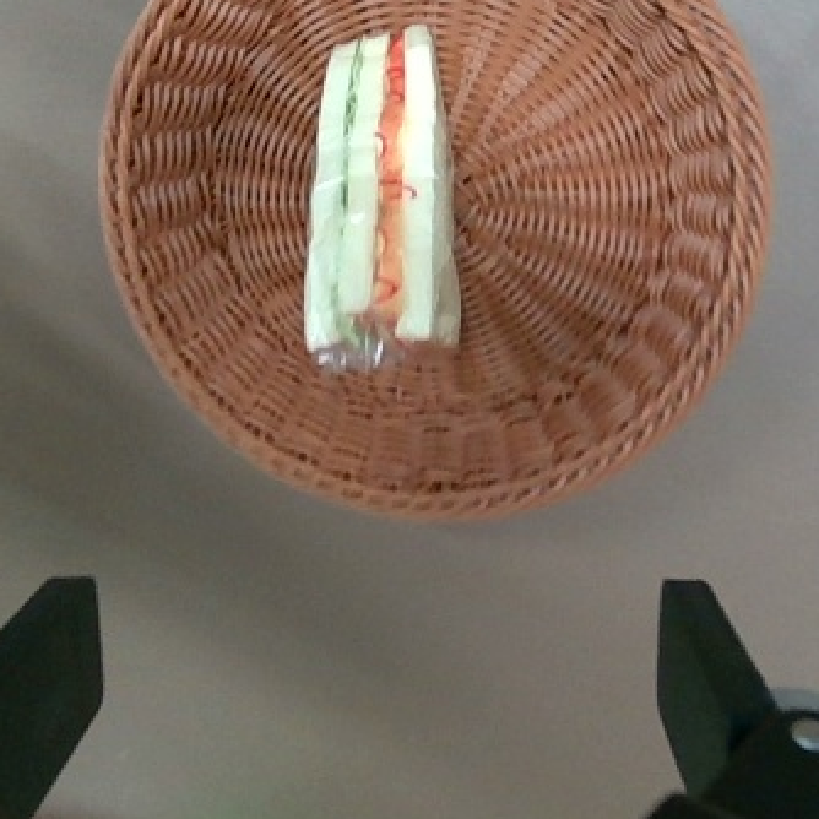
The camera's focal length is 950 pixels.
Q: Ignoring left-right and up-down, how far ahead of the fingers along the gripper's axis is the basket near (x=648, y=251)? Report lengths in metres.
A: 0.293 metres
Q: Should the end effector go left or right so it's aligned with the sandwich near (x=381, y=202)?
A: Left
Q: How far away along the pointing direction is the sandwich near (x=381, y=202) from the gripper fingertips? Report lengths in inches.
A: 8.7 inches
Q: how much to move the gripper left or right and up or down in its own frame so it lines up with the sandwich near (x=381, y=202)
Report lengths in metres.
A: Left: 0.017 metres and up: 0.050 metres
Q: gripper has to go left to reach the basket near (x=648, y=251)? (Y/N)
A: N
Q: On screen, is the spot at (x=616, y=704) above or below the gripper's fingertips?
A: Below
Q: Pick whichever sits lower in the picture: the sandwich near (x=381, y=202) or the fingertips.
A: The fingertips
